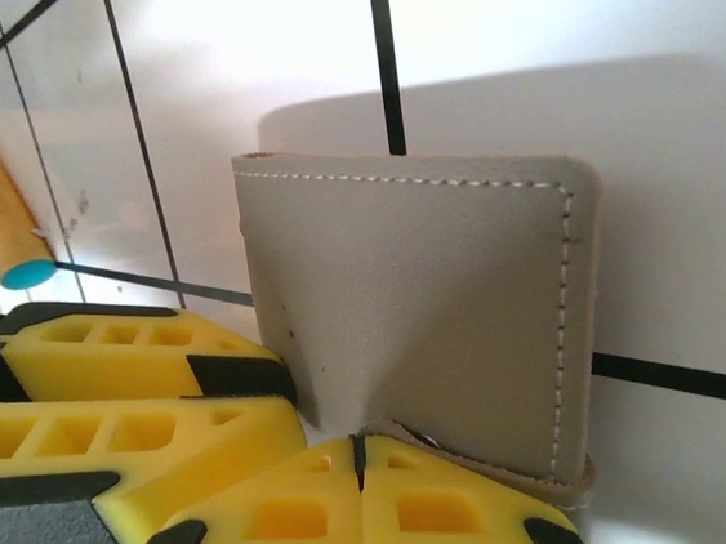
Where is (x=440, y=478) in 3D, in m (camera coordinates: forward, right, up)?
(0.073, 0.011, -0.030)

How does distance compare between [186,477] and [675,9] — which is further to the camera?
[186,477]

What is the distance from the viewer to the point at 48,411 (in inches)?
3.57

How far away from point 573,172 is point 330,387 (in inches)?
2.62

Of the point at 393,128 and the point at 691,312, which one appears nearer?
the point at 691,312

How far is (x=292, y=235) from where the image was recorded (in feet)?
0.33

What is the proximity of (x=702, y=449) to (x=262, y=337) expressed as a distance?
9.1 centimetres

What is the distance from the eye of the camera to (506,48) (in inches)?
3.01

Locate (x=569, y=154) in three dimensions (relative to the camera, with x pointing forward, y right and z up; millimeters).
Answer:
(75, 30, 17)

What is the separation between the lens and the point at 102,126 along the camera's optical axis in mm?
174

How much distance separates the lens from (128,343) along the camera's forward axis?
0.12 meters

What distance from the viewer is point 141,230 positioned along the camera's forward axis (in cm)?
17.7

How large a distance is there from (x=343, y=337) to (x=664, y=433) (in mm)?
55

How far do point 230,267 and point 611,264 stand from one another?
0.337 feet

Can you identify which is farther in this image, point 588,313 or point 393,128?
point 393,128

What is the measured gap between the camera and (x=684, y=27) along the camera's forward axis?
0.203 feet

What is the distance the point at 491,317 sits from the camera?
7.2 cm

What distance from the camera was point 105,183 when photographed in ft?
0.61

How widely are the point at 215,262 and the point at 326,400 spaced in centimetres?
6.2

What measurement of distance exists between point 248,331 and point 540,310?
0.335 ft

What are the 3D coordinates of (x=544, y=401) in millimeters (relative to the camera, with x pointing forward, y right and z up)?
(70, 25, -18)
